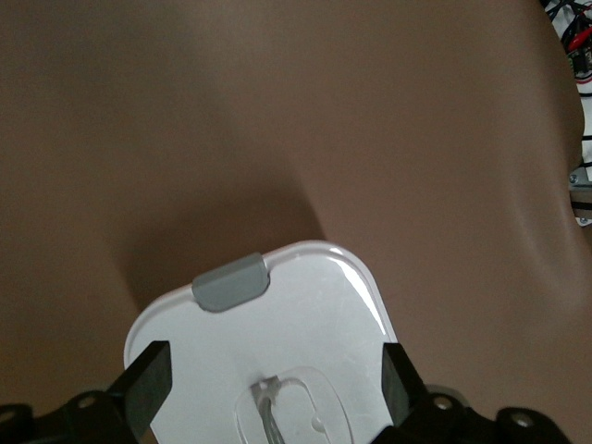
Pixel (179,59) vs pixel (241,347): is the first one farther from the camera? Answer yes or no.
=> yes
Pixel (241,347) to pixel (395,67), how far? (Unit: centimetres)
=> about 37.8cm
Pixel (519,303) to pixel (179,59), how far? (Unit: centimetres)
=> about 56.2cm
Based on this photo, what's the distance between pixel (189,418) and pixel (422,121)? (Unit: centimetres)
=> about 43.0cm
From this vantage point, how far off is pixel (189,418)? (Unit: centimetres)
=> about 32.6cm
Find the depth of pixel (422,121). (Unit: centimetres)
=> about 46.4cm
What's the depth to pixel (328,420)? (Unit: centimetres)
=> about 34.5cm
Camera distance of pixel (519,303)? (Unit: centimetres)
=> about 51.1cm
